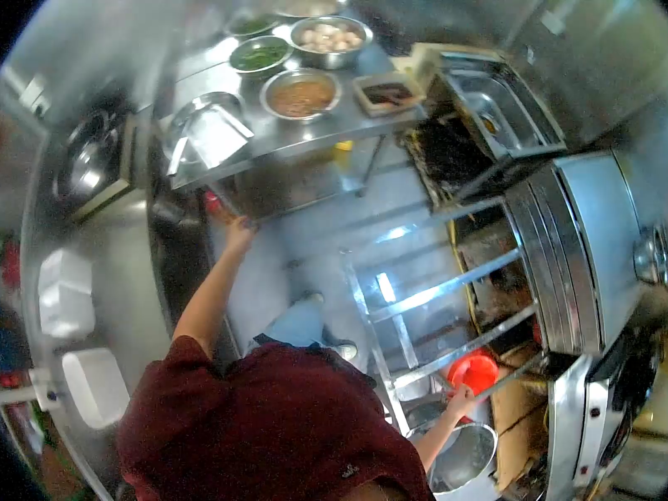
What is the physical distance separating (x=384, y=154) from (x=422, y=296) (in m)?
0.99

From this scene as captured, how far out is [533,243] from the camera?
0.69 meters

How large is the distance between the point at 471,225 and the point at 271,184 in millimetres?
1109

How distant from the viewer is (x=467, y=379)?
1103mm

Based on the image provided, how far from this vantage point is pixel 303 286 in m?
1.47

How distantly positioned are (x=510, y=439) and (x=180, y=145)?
2.25 m

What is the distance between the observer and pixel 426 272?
1.42 m

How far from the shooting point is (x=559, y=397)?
562 mm

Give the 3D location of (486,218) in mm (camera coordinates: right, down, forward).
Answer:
(680, -144, 995)

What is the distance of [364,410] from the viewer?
303 mm

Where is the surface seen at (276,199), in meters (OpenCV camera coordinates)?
(-0.337, -0.294, 1.454)

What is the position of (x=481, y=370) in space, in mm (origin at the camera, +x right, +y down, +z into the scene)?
(757, 633, 1072)

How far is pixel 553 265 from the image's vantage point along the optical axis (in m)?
0.62

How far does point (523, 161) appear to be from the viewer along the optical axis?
2.398 ft

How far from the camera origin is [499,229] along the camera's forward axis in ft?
3.08
